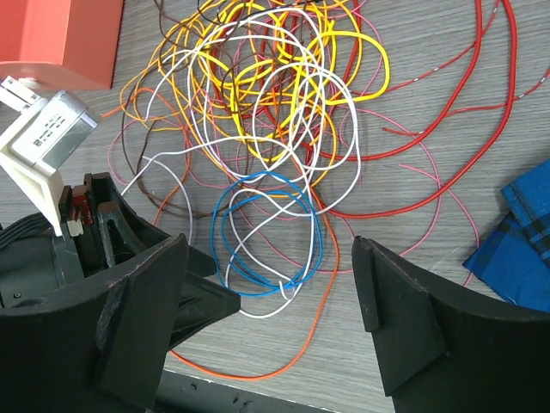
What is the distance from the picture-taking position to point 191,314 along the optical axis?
22.8 cm

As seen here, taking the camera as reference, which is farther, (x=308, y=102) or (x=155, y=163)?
(x=155, y=163)

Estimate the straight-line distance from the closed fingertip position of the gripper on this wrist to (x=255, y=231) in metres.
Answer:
0.144

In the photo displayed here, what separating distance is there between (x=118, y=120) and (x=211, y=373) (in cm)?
27.9

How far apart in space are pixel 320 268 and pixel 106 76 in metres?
0.308

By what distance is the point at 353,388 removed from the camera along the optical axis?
0.251 metres

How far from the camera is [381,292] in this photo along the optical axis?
11.7cm

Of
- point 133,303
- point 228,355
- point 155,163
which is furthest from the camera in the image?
point 155,163

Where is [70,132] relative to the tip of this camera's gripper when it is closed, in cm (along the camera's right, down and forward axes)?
(-10.1, -5.5, 1.9)

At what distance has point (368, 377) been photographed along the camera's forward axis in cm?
24.8

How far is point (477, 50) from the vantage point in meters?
0.227

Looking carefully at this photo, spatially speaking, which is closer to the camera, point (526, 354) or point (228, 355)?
point (526, 354)

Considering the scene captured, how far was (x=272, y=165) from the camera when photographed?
0.270m

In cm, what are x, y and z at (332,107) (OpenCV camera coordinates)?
(4.4, -7.8, 26.4)

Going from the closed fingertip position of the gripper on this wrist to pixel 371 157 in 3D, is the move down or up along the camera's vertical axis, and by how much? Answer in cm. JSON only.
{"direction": "up", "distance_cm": 5.3}

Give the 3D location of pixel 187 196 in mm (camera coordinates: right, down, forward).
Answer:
(-85, -9, 323)

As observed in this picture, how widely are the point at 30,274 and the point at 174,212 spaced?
0.151 m

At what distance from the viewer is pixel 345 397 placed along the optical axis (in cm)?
25.3

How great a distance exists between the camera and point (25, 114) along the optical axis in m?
0.164

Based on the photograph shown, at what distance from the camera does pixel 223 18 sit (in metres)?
0.308

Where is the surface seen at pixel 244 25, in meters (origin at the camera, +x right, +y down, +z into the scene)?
(-0.027, -0.152, 0.282)

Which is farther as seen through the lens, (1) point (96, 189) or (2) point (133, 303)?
(1) point (96, 189)

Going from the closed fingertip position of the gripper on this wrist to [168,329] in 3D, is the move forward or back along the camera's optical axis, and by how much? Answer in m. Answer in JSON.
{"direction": "back", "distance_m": 0.024}

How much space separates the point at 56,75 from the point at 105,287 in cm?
36.1

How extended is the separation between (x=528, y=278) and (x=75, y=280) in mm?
262

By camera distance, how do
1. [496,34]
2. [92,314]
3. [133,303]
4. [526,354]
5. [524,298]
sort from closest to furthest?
[526,354], [92,314], [133,303], [524,298], [496,34]

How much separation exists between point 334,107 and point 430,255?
0.132m
